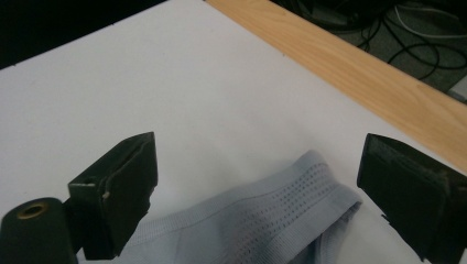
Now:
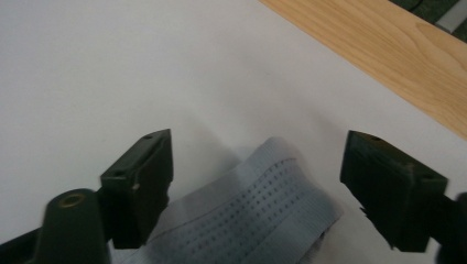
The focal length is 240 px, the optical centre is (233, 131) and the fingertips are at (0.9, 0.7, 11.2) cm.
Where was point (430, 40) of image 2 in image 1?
[428, 97]
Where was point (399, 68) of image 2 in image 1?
[404, 116]
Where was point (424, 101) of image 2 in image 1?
[426, 141]
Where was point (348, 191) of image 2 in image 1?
[367, 197]
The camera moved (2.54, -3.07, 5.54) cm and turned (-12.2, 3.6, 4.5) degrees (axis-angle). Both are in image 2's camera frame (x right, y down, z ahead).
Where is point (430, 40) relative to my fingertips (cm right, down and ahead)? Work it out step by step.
Same point in image 1: (428, 97)
Lens distortion: small
Corrected for the turn = (428, 97) rotated by (12.2, -3.6, -4.5) degrees = (410, 30)
Parallax in x = 410 - 430 = -20 px
Pixels from centre = 410 - 233 = 177 px
Depth = (focal length * move right - pixels from centre * move ahead) / parallax = (240 * 2.54 - 177 * 5.54) / (-20) = (609.6 - 980.58) / (-20) = -370.98 / (-20) = 18.5 cm
Right of the camera ~ 15.3 cm
Down from the camera ~ -7.2 cm
From the fingertips = (right, down, depth) - fingertips = (15.3, -7.2, 18.5) - (0.9, 0.7, 11.2) = (14.4, -7.9, 7.3) cm
If I closed now, would that point be between the fingertips? no
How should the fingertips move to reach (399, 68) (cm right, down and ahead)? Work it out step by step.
Same point in image 1: (404, 116)
Lens distortion: small
Corrected for the turn = (404, 116) rotated by (12.2, -3.6, -4.5) degrees = (385, 52)
Parallax in y = 52 - 68 = -16 px
Pixels from centre = 52 - 131 = -79 px
Depth = (focal length * move down - pixels from centre * move ahead) / parallax = (240 * (-3.07) - (-79) * 5.54) / (-16) = (-736.8 - (-437.66)) / (-16) = -299.14 / (-16) = 18.7 cm
Right of the camera ~ 13.1 cm
Down from the camera ~ -5.0 cm
From the fingertips = (right, down, depth) - fingertips = (13.1, -5.0, 18.7) - (0.9, 0.7, 11.2) = (12.2, -5.7, 7.5) cm
If I closed now, would that point be between the fingertips? no
